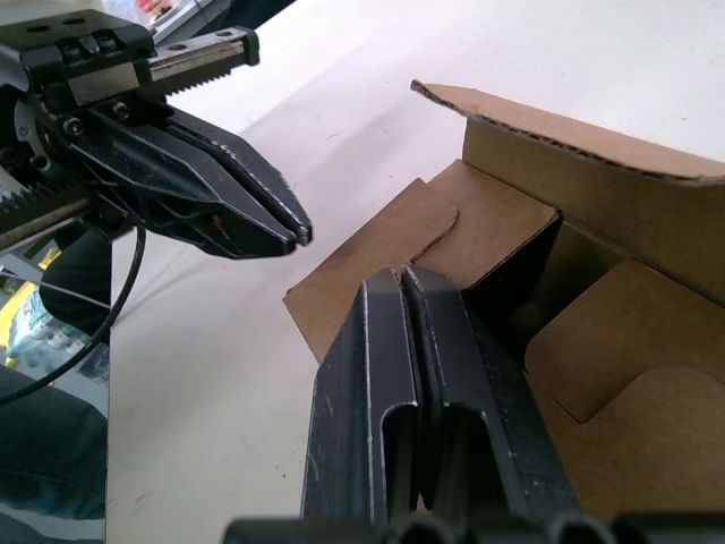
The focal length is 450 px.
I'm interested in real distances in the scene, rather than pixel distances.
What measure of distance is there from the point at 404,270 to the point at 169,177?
59 millimetres

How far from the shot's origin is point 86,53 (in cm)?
11.5

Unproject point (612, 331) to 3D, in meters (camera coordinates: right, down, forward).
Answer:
(0.049, 0.012, 0.085)

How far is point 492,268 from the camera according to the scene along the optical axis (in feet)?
0.342

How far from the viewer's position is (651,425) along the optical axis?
0.072 metres

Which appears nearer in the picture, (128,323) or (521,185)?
(521,185)

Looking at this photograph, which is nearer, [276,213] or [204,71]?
[276,213]

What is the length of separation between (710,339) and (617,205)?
3.0 centimetres

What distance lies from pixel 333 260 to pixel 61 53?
0.088m

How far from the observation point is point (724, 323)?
3.06 inches

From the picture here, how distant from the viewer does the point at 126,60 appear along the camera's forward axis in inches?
4.79

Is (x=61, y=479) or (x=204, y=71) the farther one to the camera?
(x=61, y=479)

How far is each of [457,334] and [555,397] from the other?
0.085 ft

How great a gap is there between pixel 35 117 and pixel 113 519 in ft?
0.549

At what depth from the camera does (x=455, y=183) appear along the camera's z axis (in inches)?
4.98

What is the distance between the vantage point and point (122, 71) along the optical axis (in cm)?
12.2

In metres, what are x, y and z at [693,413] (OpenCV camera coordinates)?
(0.053, 0.023, 0.070)

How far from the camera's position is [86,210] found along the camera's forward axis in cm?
13.2

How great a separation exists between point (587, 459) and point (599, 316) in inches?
1.12

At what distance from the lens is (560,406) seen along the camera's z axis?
0.262ft

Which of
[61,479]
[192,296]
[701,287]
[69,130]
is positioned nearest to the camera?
[701,287]

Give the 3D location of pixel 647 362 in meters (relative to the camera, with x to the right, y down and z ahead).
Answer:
(0.052, 0.017, 0.080)

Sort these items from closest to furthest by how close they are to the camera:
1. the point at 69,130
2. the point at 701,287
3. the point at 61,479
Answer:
the point at 701,287 → the point at 69,130 → the point at 61,479
